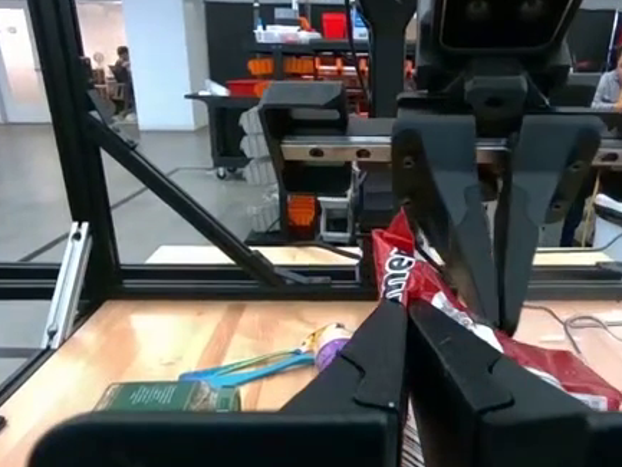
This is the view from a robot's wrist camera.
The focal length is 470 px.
Prompt: distance from camera to the spot at (469, 447) (meters)?
Response: approx. 0.06 m

Prompt: I'd like the distance from the camera to the spot at (503, 237). I need it in meters.
Response: approx. 0.16 m

Prompt: The spot at (171, 165) is how far from the camera (meters)?
Response: approx. 4.31 m

Prompt: Distance of the spot at (323, 122) from the lens (meters)?
Response: approx. 0.20 m

Prompt: Please give distance of the spot at (323, 122) from the spot at (267, 170). I need it in meters.
Response: approx. 2.44 m

